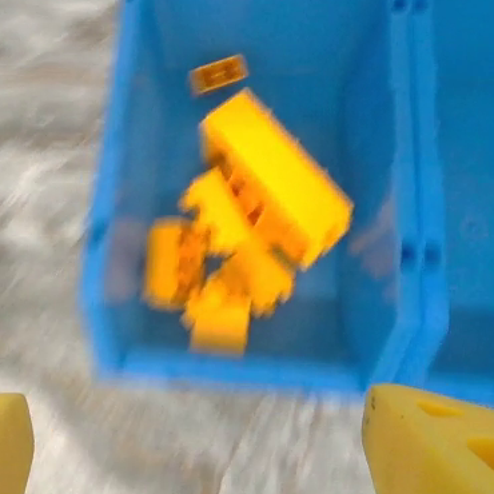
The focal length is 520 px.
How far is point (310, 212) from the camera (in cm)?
28.7
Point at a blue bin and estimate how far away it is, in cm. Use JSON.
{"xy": [313, 14], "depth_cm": 31.7}
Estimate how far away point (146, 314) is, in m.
0.331
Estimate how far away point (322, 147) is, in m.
0.366
